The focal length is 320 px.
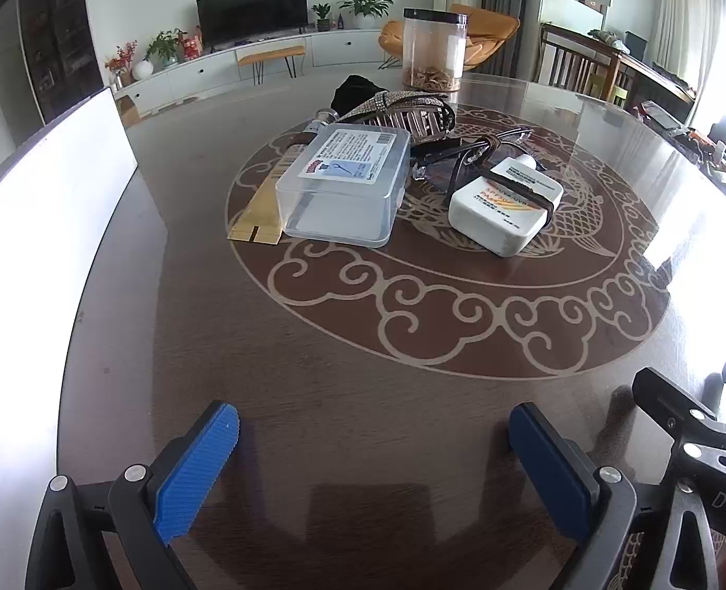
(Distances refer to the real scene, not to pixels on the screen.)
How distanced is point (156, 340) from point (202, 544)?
98mm

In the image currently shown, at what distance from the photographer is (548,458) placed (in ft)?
0.242

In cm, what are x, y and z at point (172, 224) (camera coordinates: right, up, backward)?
(-13.2, 5.0, -19.3)

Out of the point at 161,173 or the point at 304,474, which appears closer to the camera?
the point at 304,474

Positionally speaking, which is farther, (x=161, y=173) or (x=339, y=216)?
(x=161, y=173)

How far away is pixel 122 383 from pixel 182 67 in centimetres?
290.7

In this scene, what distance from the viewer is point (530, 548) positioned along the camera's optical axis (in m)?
0.077

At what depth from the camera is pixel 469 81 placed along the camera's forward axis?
1.371 feet

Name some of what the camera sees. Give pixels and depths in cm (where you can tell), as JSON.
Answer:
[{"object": "clear plastic box", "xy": [345, 182]}, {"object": "jewelled hair clip", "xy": [411, 112], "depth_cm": 18.9}, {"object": "yellow flat packet", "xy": [262, 205], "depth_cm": 18.4}, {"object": "round dark table", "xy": [327, 367], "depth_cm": 12.7}, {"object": "white bottle", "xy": [505, 205], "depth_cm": 16.8}, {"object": "white board", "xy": [29, 220]}]

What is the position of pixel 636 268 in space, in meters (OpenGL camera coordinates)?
(0.186, 0.021, -0.162)

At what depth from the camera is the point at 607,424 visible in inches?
4.08

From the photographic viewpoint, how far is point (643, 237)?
18.4 cm

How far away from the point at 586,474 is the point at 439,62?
0.455 m

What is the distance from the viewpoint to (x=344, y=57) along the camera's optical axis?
209.4 centimetres

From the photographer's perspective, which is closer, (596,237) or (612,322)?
(612,322)

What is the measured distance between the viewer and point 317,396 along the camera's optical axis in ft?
0.393

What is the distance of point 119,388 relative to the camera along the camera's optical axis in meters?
0.119

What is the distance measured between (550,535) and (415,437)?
69 millimetres
